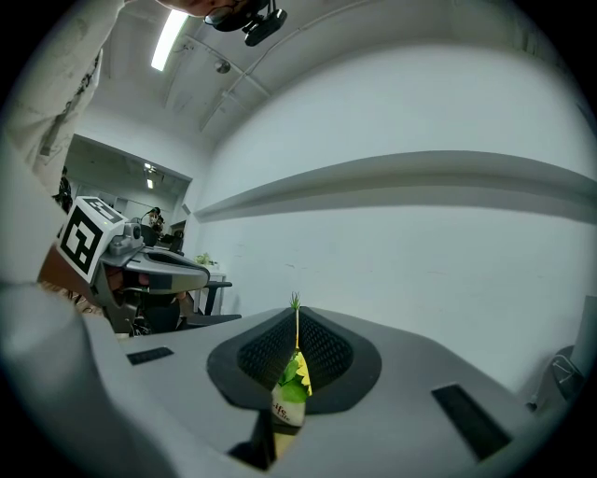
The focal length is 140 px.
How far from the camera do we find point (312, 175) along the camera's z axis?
73.9 centimetres

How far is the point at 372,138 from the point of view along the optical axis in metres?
0.514

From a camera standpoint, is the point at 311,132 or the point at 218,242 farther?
the point at 218,242

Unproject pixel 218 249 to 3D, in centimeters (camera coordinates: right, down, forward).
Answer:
(-94.0, 13.9, 154.2)

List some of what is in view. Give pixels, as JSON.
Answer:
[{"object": "pot", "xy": [288, 406]}]

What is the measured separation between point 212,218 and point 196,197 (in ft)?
3.103

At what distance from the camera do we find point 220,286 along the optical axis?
1007mm

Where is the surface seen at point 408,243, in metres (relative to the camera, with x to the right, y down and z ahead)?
(0.462, 0.022, 0.505)

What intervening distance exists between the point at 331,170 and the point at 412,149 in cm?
37.4

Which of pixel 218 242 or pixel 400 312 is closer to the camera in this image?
pixel 400 312

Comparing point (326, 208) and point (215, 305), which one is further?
point (215, 305)

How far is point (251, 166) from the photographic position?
112.7 centimetres

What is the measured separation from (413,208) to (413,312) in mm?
436

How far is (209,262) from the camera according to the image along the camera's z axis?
1387mm

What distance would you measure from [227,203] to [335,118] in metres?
1.317

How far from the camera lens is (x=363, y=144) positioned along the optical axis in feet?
1.765

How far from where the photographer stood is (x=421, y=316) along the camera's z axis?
412 mm

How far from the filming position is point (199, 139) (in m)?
2.256
